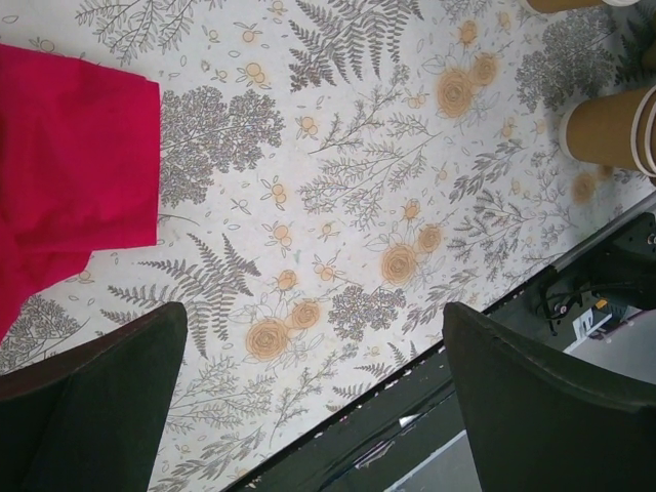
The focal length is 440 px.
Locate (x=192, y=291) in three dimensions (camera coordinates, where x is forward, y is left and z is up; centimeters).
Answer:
(36.1, 11.2, -3.8)

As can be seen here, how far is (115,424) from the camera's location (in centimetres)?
9.7

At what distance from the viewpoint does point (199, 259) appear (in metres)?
0.36

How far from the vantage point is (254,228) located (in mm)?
372

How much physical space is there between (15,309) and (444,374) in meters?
0.41

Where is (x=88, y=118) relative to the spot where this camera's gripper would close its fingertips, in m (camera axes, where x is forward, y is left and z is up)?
(0.147, 0.158, 0.107)

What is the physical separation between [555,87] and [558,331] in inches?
11.42

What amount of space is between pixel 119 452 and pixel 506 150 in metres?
0.46

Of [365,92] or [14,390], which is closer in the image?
[14,390]

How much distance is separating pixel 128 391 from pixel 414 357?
0.41 metres

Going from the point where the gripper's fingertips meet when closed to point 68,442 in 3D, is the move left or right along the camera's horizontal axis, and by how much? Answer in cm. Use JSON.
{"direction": "left", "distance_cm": 4.3}

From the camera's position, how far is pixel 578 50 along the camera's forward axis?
0.47 meters

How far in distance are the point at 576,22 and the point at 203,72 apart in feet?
1.29

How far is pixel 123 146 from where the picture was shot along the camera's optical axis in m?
0.31

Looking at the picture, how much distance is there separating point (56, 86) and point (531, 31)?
1.404 feet

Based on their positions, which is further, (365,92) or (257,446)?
(257,446)

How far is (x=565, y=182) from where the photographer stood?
508 mm

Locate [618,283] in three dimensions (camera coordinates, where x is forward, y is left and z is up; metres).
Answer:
(0.509, -0.336, -0.043)

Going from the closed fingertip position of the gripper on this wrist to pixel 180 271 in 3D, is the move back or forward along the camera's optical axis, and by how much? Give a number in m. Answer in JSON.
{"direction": "forward", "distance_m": 0.205}

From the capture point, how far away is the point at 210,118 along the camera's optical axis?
1.112 feet

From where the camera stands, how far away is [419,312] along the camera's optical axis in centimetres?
46.3

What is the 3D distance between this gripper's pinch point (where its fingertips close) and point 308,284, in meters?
0.26

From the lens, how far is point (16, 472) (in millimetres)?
65

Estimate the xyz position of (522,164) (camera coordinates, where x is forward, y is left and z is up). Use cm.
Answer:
(47.6, -20.9, 8.8)

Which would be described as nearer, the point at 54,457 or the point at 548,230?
the point at 54,457

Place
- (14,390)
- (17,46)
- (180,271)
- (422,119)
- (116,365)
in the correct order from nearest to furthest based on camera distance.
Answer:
1. (14,390)
2. (116,365)
3. (17,46)
4. (180,271)
5. (422,119)

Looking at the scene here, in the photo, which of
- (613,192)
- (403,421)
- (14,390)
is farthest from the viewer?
(613,192)
